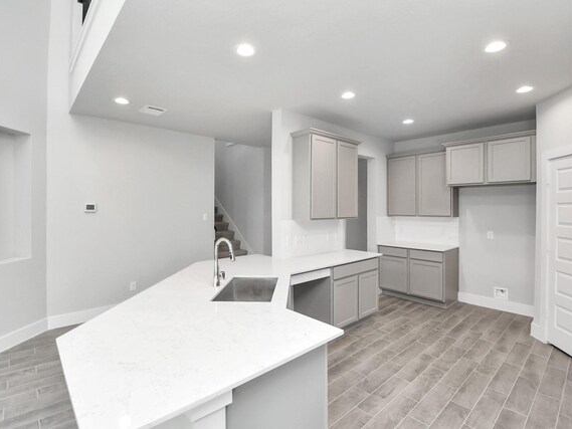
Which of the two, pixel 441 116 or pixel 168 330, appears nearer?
pixel 168 330

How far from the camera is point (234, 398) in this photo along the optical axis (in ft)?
3.83

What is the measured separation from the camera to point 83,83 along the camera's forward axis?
109 inches

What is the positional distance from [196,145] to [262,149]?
1.73m

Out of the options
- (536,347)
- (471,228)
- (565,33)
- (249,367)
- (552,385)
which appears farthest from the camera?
(471,228)

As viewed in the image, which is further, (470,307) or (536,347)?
(470,307)

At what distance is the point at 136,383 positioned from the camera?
101cm

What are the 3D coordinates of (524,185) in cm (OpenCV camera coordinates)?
(327, -40, 405)

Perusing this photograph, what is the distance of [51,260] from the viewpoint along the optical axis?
3.54 meters

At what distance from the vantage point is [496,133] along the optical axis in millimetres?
4270

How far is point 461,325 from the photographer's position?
3.72 meters

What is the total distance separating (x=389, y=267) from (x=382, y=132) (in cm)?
219

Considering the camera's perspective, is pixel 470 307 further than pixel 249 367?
Yes

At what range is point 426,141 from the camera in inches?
199

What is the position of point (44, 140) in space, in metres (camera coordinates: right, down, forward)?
(-2.84, -0.87, 3.46)

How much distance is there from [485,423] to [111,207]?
4.40 metres

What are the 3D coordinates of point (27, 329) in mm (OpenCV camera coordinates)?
(-2866, 1271, 3269)

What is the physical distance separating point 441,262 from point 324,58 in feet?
10.9

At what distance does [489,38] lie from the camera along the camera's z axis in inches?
81.1

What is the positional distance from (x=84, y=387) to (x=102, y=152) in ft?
11.8

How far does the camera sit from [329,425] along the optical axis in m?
1.98

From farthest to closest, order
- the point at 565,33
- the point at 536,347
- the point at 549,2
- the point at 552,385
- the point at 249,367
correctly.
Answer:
the point at 536,347 > the point at 552,385 > the point at 565,33 > the point at 549,2 > the point at 249,367

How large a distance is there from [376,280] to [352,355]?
1155mm
